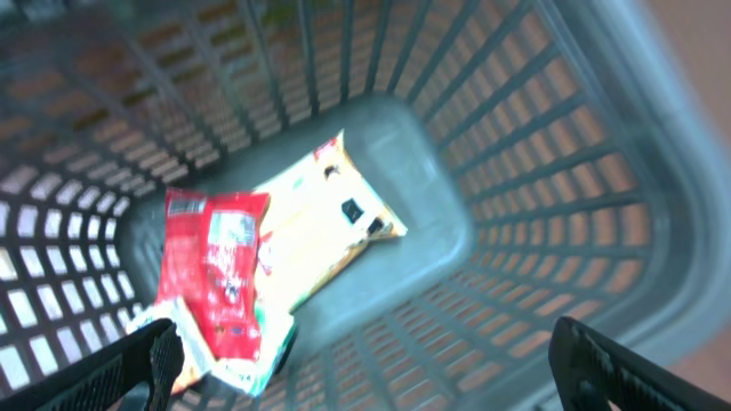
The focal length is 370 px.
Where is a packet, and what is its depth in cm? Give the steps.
Position in the image: (328, 215)
Opposite edges: (258, 259), (369, 185)
Span in the image = √((369 − 258)² + (259 − 185)²) = 133 px
Actual span ≈ 13.5 cm
Depth = focal length × actual span / span in the image = 370 × 13.5 / 133 = 37.6 cm
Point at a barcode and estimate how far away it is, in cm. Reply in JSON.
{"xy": [181, 206], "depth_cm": 37.2}
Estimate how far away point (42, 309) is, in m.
0.265
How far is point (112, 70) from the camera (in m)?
0.222
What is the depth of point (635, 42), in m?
0.190
